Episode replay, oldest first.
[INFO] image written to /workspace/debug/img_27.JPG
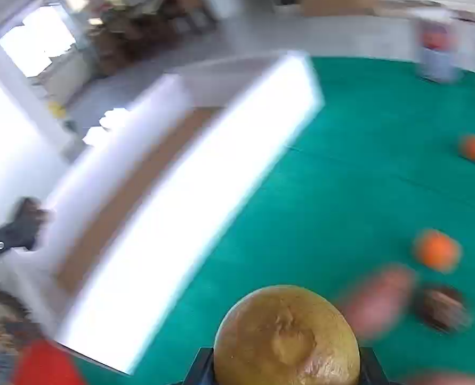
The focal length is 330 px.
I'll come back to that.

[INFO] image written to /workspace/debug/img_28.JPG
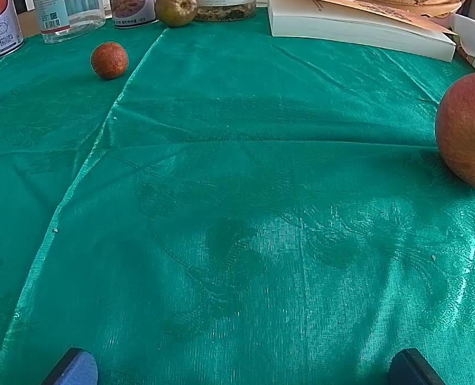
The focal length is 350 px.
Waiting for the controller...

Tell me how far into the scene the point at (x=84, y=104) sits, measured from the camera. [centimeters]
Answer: The estimated depth of the point at (x=84, y=104) from the camera is 23.3 centimetres.
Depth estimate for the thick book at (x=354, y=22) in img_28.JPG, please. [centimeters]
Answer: The camera depth at the thick book at (x=354, y=22) in img_28.JPG is 30.8 centimetres.
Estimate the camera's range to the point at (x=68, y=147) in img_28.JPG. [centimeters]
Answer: The camera sees the point at (x=68, y=147) in img_28.JPG at a depth of 19.4 centimetres.
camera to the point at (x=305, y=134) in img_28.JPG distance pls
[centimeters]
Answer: Measured from the camera, the point at (x=305, y=134) in img_28.JPG is 19.5 centimetres away.
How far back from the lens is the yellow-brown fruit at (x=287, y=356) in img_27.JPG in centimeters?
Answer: Along the camera's viewing axis, the yellow-brown fruit at (x=287, y=356) in img_27.JPG is 8.2 centimetres out.
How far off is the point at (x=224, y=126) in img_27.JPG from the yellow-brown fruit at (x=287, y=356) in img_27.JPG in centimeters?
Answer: The distance of the yellow-brown fruit at (x=287, y=356) in img_27.JPG from the point at (x=224, y=126) in img_27.JPG is about 33.2 centimetres.
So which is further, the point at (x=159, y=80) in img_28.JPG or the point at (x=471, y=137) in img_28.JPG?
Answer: Out of the point at (x=159, y=80) in img_28.JPG and the point at (x=471, y=137) in img_28.JPG, the one further from the camera is the point at (x=159, y=80) in img_28.JPG.
